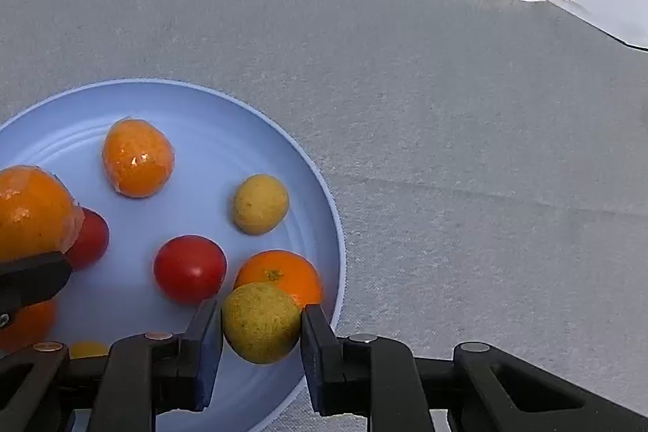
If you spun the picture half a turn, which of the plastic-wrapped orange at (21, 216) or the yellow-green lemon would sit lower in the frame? The plastic-wrapped orange
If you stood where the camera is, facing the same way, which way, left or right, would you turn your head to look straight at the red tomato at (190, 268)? Left
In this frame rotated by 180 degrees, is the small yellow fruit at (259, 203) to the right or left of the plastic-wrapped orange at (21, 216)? Left
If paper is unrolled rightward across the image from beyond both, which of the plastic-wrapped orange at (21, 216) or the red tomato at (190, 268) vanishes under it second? The red tomato
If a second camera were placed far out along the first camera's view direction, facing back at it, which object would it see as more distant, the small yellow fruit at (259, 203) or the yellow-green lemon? The yellow-green lemon
